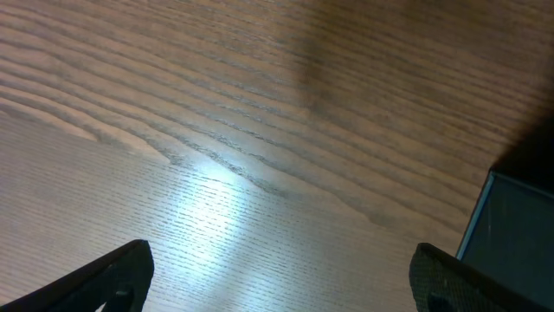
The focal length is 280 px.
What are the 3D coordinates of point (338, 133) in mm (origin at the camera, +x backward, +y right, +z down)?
(-204, 43, -17)

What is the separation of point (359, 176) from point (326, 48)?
9.5 cm

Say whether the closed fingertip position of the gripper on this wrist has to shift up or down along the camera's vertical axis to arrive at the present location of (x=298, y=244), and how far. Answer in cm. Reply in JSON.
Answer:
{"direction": "down", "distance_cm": 3.8}

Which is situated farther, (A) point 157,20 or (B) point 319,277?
(B) point 319,277

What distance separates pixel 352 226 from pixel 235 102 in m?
0.130

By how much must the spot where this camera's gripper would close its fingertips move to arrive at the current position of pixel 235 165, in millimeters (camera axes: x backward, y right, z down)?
(-121, -33, -27)

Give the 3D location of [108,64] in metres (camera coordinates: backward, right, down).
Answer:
(-0.205, -0.126, -0.068)

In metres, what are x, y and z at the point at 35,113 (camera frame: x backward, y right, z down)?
(-0.218, -0.192, -0.034)

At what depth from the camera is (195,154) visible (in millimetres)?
216

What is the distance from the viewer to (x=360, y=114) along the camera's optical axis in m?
0.200

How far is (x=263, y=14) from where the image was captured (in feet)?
0.619

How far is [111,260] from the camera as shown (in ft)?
0.247

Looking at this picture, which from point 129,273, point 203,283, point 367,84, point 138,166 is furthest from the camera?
point 203,283

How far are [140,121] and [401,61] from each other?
0.193 m

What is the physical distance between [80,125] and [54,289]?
0.196m

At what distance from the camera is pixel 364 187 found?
21.2cm

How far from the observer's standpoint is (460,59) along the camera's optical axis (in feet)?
0.611

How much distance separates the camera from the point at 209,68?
0.656 feet

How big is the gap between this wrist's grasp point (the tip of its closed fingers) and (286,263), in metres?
0.148

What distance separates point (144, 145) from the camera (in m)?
0.217

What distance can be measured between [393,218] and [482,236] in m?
0.062

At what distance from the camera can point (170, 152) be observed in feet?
0.713

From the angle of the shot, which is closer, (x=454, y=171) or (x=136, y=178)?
(x=454, y=171)

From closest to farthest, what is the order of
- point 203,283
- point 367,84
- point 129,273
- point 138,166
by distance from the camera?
point 129,273
point 367,84
point 138,166
point 203,283

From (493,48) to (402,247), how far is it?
0.506 ft

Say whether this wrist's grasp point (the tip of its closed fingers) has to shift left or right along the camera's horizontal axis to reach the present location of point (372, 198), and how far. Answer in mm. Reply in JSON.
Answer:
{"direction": "right", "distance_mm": 72}

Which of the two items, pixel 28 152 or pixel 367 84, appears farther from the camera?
pixel 28 152
